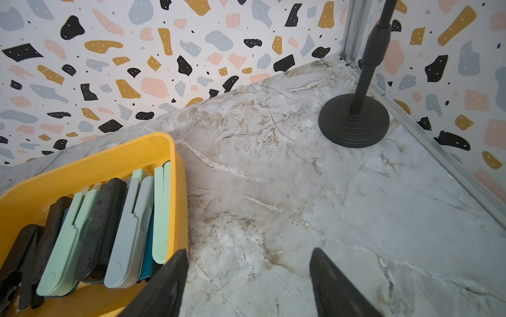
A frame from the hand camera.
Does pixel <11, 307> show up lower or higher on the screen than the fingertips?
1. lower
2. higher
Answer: 1
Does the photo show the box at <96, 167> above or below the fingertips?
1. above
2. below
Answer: 1
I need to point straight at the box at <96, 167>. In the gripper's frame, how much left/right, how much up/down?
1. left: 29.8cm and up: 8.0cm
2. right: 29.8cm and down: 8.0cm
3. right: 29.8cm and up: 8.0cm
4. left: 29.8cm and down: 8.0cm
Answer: 4
